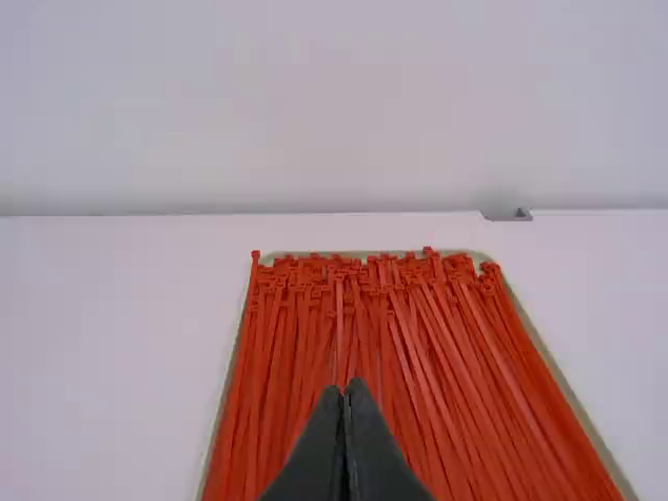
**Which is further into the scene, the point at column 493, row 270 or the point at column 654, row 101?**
the point at column 654, row 101

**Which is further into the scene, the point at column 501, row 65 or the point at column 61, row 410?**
the point at column 501, row 65

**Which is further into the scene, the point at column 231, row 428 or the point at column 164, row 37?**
the point at column 164, row 37

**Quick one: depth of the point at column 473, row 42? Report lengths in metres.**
around 0.485 m

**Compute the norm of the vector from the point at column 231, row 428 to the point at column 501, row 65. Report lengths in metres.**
around 0.495 m

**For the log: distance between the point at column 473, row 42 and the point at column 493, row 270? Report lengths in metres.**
around 0.275 m

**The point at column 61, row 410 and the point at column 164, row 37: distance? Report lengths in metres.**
around 0.399 m

